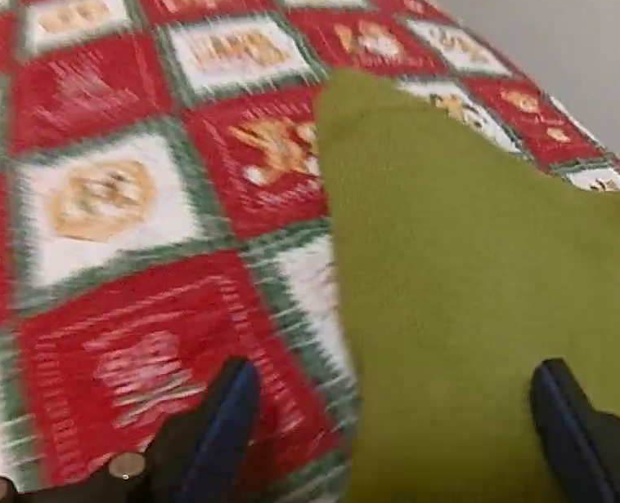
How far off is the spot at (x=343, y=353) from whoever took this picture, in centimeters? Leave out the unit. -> 17.3
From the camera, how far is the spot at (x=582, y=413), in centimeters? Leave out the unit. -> 8.6
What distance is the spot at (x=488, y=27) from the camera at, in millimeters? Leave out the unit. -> 1261
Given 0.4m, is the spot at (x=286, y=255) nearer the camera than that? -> yes
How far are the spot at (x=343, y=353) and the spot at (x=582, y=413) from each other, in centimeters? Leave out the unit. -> 9.7
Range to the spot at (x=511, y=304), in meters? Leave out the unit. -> 0.141
